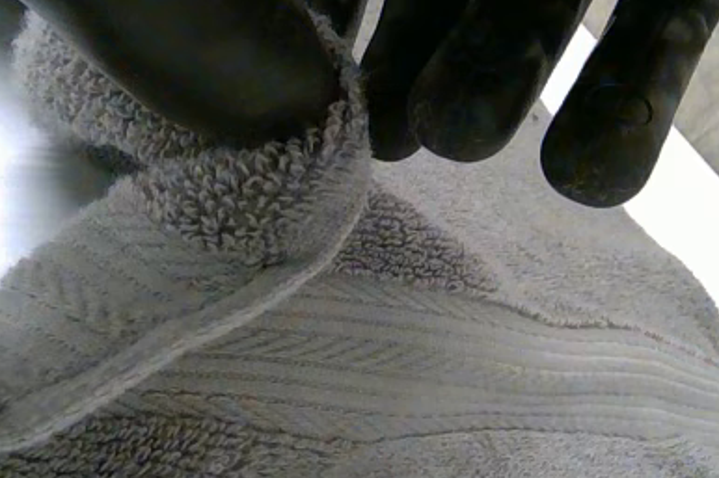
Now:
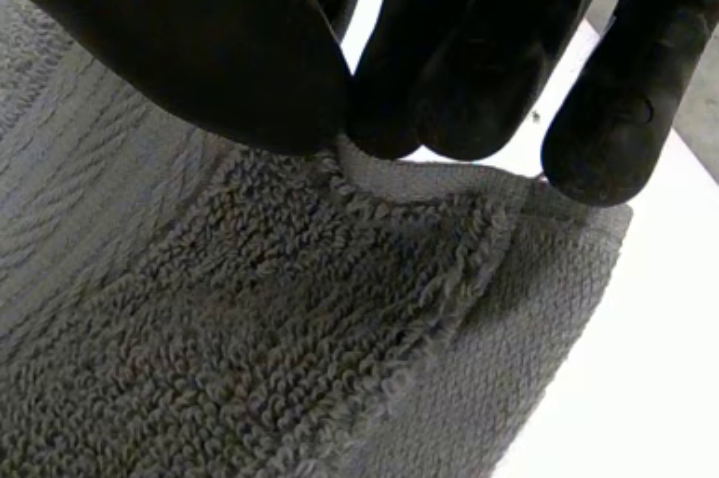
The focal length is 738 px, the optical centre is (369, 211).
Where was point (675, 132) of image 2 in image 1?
out of view
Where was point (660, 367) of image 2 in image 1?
out of view
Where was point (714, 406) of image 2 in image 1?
out of view
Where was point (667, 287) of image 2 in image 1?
out of view
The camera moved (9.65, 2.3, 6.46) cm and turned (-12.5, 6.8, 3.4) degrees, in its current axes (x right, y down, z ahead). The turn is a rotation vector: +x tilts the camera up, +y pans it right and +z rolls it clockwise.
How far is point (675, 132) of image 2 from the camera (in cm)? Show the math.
Match in image 1: out of view, so can't triangulate
Depth: about 54.9 cm
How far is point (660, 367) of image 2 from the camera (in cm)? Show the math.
Match in image 1: out of view, so can't triangulate
Depth: about 37.6 cm
